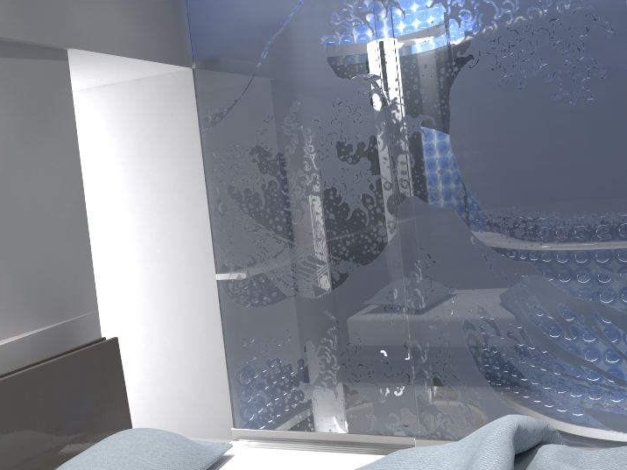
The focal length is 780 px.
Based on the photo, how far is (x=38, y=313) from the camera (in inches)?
116

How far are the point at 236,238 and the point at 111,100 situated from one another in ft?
3.58

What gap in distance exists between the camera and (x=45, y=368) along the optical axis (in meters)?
2.67

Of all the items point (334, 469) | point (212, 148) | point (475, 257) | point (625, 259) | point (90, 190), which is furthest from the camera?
point (90, 190)

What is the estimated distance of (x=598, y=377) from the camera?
11.1ft

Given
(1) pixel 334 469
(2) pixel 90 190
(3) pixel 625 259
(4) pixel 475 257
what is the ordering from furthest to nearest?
(2) pixel 90 190, (4) pixel 475 257, (3) pixel 625 259, (1) pixel 334 469

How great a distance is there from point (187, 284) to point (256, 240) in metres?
0.51

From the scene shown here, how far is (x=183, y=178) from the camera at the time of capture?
415cm

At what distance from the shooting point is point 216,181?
4.04 meters

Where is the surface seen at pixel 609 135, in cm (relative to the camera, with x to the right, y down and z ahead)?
(122, -41, 324)

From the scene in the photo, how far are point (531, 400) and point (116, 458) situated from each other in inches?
75.8

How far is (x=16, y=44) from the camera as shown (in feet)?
9.59

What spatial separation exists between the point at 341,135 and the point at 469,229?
2.50 feet

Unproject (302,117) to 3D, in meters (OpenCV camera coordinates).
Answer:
(-0.05, -0.58, 3.81)

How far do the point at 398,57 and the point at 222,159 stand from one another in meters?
1.07

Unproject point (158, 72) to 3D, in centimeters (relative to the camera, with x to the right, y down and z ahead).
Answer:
(-82, -86, 406)

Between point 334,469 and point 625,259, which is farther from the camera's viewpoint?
point 625,259

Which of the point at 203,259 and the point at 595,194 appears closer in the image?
the point at 595,194

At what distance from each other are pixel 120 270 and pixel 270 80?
142cm

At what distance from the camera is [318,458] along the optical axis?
2.63 meters

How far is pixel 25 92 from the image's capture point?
2.95 metres

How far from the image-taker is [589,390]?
3.39 meters

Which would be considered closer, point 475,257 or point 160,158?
point 475,257
